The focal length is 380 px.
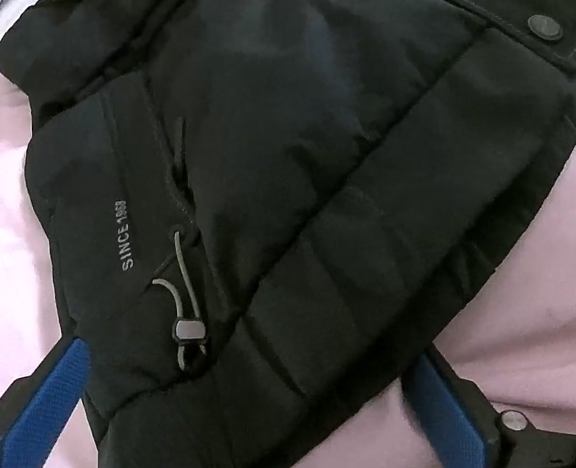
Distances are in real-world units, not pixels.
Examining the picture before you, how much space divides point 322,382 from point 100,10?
0.38 meters

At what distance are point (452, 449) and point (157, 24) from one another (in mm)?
339

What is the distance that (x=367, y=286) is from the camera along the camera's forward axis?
0.322ft

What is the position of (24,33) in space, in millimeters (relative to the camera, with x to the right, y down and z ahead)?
(-323, -256, 337)

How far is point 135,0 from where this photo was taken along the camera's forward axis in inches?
11.03

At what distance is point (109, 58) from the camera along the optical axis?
0.923 feet

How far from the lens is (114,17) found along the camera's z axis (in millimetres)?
287

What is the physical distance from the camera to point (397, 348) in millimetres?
101

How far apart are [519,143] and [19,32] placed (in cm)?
53.6

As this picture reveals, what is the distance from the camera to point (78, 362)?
0.09m

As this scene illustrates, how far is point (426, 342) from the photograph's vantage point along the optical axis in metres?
0.10

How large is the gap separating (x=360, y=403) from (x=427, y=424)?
0.02 metres

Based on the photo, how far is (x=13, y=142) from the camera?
288mm

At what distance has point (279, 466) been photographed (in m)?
0.10

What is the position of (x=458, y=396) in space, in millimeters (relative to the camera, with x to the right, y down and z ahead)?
(43, 40, 81)

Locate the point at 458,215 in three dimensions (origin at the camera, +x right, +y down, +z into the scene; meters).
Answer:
(0.046, -0.005, 0.094)
